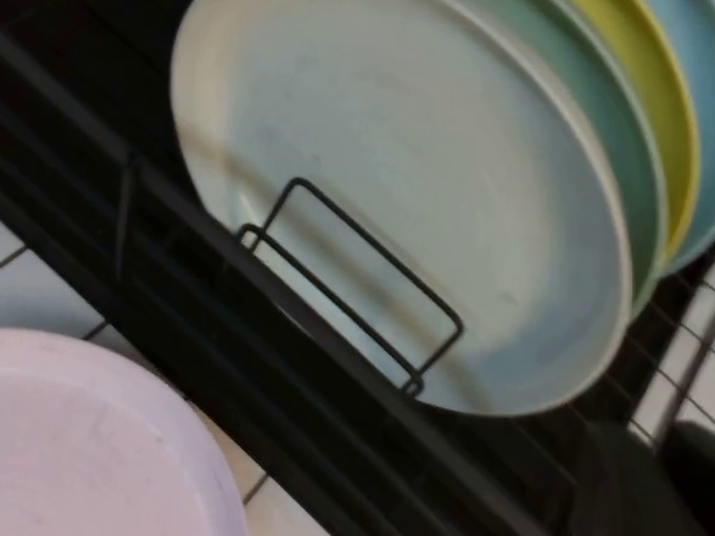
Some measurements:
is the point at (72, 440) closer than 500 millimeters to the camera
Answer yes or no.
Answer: Yes.
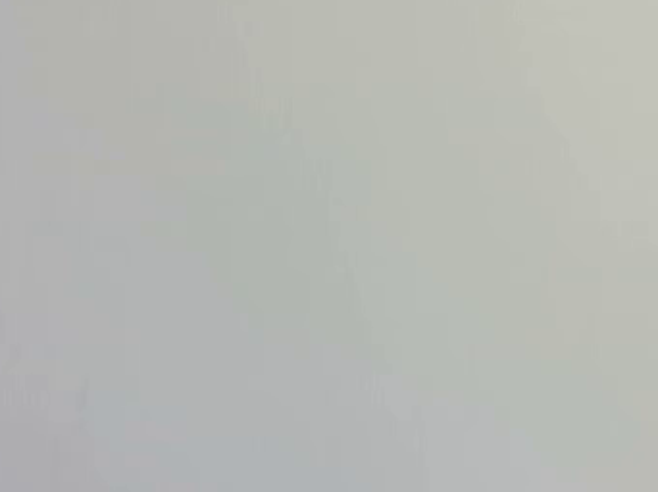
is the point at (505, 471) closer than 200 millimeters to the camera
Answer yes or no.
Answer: No.
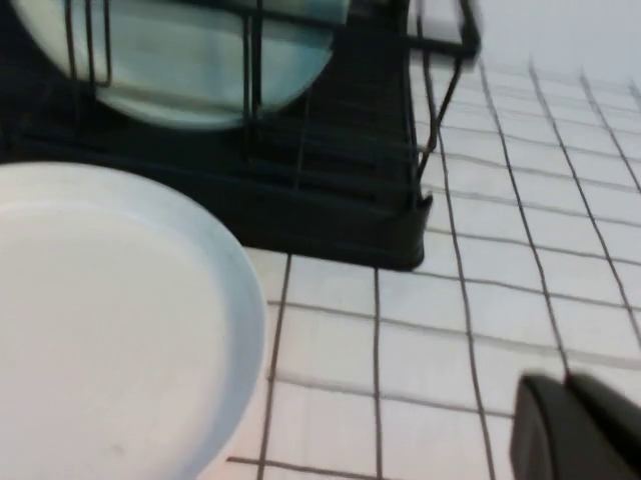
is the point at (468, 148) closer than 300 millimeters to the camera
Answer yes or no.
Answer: No.
